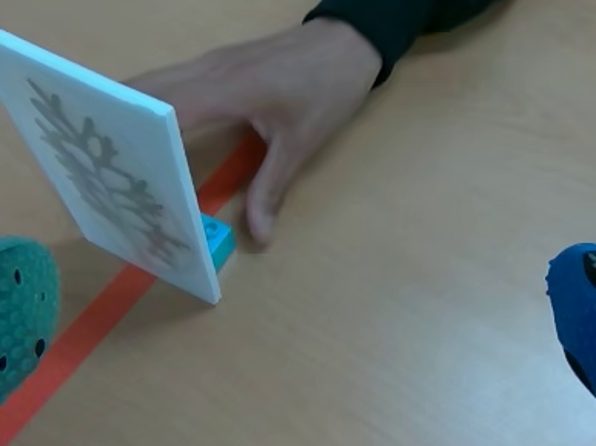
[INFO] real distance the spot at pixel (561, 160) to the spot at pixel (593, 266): 31.3 cm
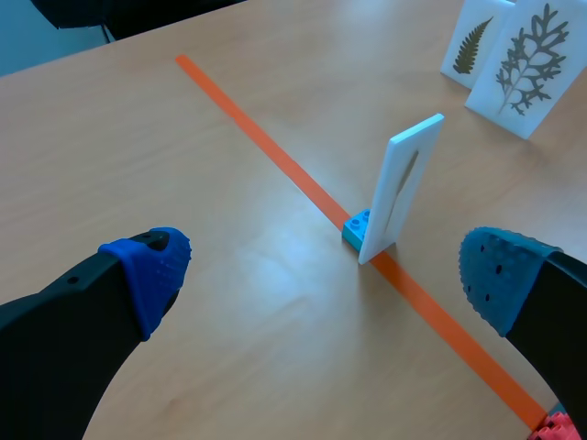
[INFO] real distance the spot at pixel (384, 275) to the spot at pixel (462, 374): 9.9 cm
